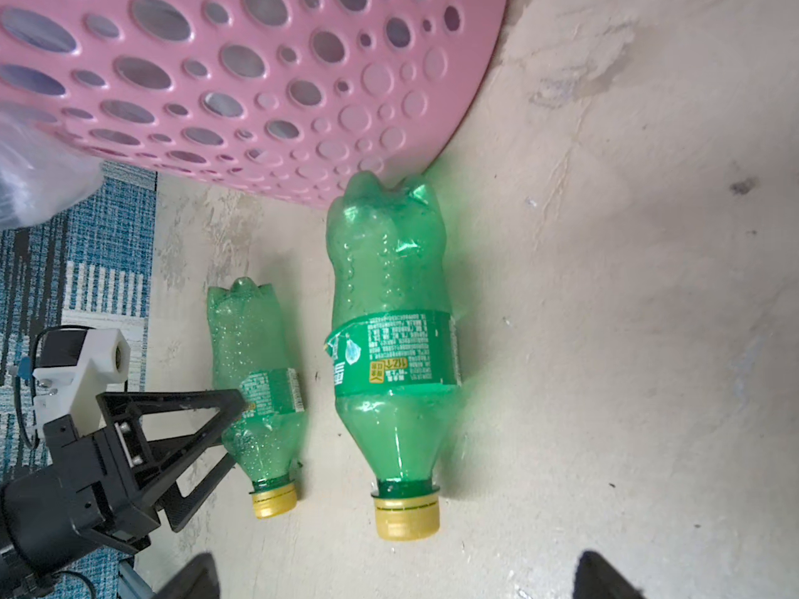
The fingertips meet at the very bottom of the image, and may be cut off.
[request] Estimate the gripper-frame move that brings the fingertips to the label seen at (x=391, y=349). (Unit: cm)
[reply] right 0.1 / up 0.2 / forward 9.9
